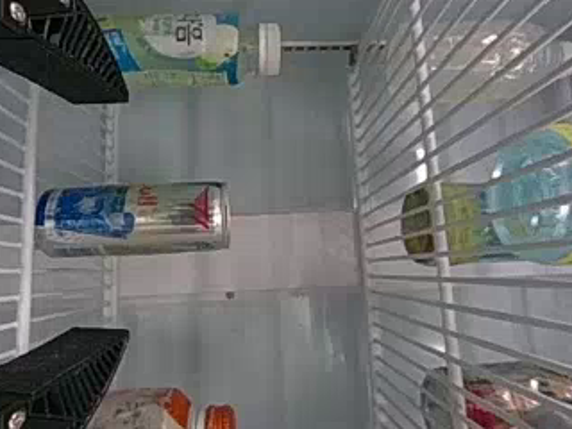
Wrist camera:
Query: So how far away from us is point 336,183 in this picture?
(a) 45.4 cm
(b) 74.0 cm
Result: (a) 45.4 cm
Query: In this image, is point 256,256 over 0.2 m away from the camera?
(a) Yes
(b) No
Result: (a) Yes
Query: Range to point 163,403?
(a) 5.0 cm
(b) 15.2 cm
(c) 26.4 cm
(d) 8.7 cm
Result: (c) 26.4 cm
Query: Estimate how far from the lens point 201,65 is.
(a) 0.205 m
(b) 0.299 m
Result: (b) 0.299 m
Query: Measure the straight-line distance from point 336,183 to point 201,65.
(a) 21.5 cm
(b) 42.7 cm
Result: (a) 21.5 cm
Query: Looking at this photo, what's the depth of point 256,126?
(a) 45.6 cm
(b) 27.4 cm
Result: (a) 45.6 cm
